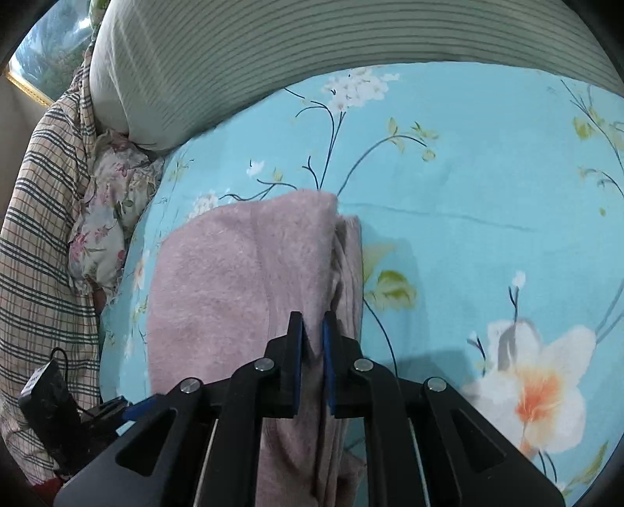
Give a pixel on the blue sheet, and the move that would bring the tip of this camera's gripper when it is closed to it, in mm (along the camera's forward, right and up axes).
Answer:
(488,195), offset (-11, 113, 79)

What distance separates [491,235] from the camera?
0.11 m

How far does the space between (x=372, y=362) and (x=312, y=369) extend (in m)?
0.04

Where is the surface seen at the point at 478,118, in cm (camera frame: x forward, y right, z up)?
(12.6, 13.1, 11.2)

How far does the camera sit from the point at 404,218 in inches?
5.82

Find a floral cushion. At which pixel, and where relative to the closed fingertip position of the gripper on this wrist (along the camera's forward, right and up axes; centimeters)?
(109, 218), offset (28.4, -47.6, 14.0)

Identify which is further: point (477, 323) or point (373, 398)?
point (477, 323)

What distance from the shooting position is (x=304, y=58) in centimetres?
18.2

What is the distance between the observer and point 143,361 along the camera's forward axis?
0.948ft

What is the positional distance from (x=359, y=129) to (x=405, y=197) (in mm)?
75

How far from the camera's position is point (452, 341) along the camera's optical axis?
0.12 metres

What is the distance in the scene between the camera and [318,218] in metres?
0.13

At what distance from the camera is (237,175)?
24.9cm

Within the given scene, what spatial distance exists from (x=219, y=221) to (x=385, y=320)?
0.487 feet

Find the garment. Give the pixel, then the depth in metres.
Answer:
[242,273], 0.157 metres

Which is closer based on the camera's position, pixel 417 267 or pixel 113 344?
pixel 417 267

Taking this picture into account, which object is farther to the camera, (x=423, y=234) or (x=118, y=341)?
(x=118, y=341)

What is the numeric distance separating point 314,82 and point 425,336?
26.1 centimetres

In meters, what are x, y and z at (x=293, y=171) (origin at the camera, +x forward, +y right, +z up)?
(0.203, -0.015, 0.082)

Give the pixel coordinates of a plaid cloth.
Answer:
(43, 234)

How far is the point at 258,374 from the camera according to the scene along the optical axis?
7.0cm
